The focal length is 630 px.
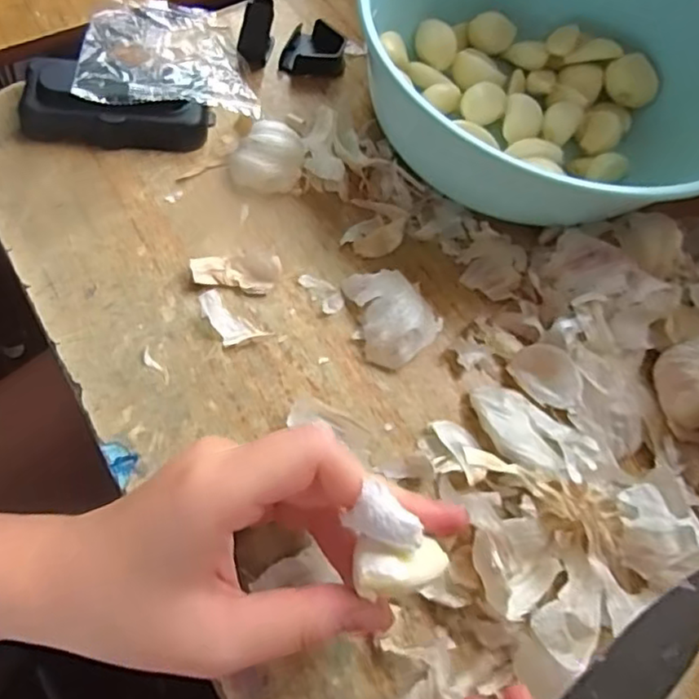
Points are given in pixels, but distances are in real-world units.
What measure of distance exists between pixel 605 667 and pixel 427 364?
14.3cm

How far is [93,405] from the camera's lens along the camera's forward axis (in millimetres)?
269

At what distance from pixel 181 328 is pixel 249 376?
0.039 metres

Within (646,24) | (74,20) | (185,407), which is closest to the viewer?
(185,407)

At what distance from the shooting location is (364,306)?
1.011 ft

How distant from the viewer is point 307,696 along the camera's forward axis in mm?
261

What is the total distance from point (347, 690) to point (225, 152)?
0.244 metres

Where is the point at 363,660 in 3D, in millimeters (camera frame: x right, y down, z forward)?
(1, 114, 270)

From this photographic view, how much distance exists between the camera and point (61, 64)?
11.36 inches

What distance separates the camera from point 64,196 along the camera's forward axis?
294 mm

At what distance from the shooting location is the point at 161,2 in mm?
326

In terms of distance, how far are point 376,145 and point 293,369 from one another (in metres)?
0.135

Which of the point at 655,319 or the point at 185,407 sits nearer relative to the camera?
the point at 185,407

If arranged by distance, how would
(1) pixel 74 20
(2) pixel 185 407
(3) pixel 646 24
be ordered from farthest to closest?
(3) pixel 646 24 → (1) pixel 74 20 → (2) pixel 185 407

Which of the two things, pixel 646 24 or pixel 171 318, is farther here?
pixel 646 24

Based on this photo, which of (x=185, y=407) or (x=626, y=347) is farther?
(x=626, y=347)

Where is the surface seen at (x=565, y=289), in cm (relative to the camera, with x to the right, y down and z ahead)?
(9.8, -3.2, 32.4)

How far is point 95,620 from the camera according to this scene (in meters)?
0.202

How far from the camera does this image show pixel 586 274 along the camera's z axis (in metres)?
0.320

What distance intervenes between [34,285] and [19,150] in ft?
0.265

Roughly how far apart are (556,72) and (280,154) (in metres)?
0.175

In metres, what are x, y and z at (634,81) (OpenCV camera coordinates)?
(0.151, -0.148, 0.358)

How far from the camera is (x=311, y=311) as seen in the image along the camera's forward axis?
311mm
